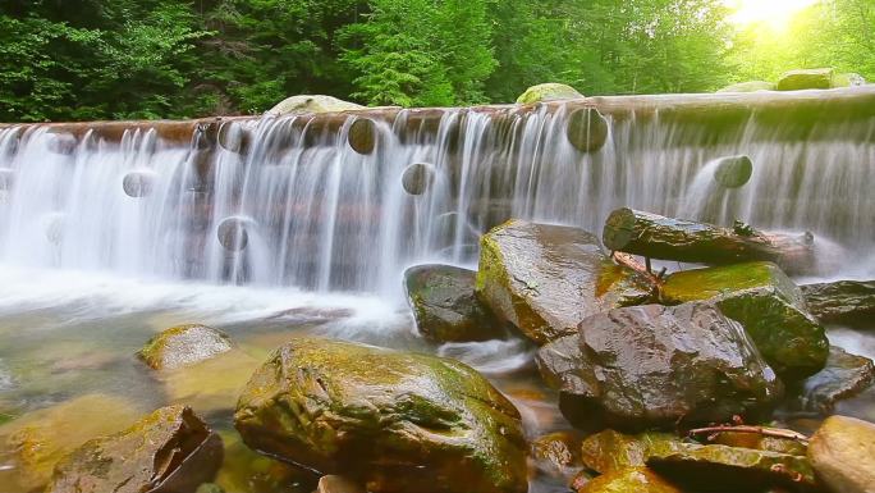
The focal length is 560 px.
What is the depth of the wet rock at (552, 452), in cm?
302.7
